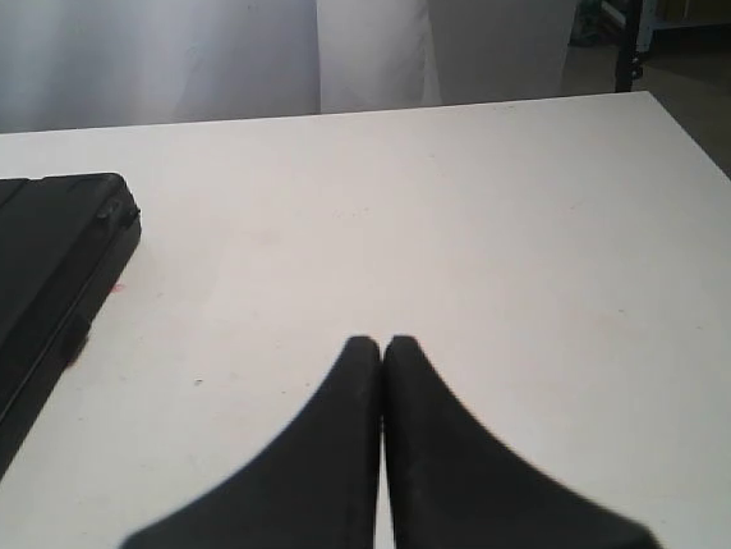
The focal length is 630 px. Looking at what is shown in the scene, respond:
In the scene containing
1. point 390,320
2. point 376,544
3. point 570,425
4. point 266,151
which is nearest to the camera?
point 376,544

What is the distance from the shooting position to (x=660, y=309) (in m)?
0.395

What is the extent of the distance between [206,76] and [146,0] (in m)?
0.105

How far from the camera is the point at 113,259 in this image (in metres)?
0.441

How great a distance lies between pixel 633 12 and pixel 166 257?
0.666 metres

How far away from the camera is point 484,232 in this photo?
47.7 centimetres

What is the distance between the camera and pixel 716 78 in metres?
2.157

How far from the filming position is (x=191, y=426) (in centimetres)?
34.8

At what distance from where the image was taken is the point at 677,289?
1.344ft

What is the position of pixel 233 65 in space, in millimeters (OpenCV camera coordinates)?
(-163, -258, 771)

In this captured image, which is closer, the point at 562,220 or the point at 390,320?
the point at 390,320

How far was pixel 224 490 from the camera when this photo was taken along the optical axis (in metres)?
0.068

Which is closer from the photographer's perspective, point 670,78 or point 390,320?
point 390,320

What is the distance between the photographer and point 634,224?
0.471 metres

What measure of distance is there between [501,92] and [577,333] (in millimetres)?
493

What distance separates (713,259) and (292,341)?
11.45 inches

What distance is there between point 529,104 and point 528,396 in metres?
0.410

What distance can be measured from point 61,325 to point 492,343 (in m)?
0.256

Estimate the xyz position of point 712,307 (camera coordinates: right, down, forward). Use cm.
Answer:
(21.5, 2.0, 39.3)

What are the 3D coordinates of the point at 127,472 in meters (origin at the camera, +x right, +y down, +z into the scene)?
(-0.120, 0.100, 0.328)

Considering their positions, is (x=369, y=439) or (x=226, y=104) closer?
(x=369, y=439)

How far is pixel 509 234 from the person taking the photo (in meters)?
0.471

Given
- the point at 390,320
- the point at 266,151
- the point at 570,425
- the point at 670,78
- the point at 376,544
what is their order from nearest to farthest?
the point at 376,544 → the point at 570,425 → the point at 390,320 → the point at 266,151 → the point at 670,78
